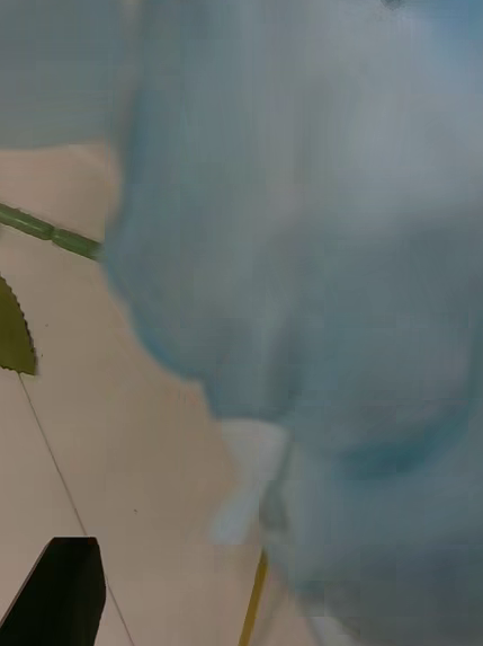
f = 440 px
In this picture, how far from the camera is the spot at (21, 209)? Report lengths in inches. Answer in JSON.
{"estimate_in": 5.6}
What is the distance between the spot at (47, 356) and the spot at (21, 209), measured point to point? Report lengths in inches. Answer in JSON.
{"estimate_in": 2.0}
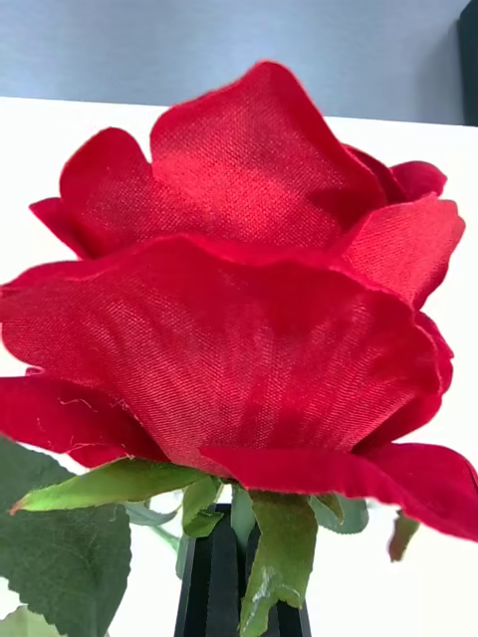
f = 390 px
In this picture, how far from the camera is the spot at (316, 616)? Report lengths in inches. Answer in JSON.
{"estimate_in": 10.3}
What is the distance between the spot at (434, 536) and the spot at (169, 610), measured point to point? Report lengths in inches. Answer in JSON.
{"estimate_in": 7.9}
